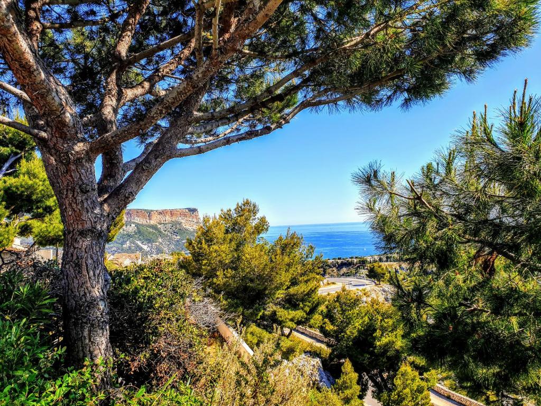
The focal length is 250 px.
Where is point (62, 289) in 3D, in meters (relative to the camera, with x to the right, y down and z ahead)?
(-1.72, 0.72, 2.09)

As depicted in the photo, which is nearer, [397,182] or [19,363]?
[19,363]

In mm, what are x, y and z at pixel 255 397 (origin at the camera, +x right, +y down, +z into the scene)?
(-142, 1830, 2367)

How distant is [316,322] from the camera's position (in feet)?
32.2

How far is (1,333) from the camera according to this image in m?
1.27

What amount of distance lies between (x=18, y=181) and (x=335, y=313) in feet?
36.6

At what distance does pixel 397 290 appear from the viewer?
3199 millimetres

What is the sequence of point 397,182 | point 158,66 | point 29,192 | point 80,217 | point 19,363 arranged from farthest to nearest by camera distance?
1. point 29,192
2. point 158,66
3. point 397,182
4. point 80,217
5. point 19,363

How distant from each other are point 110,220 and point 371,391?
9.83 metres

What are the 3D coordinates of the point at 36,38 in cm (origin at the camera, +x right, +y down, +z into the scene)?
(-209, -147, 225)

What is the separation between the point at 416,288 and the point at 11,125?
13.8 ft

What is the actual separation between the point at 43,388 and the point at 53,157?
1.55 m

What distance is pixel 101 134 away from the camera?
2359mm

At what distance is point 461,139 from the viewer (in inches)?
83.6

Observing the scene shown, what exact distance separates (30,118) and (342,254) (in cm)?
7535

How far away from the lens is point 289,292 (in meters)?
9.96

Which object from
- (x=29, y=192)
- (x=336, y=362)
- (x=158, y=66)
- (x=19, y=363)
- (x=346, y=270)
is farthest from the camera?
(x=346, y=270)

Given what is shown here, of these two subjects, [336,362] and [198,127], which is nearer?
[198,127]

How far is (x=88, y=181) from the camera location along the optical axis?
6.60 feet

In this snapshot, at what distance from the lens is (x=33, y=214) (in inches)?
300

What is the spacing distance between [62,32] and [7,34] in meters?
2.02

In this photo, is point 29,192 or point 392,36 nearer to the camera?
point 392,36

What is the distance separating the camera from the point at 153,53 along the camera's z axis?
283 centimetres
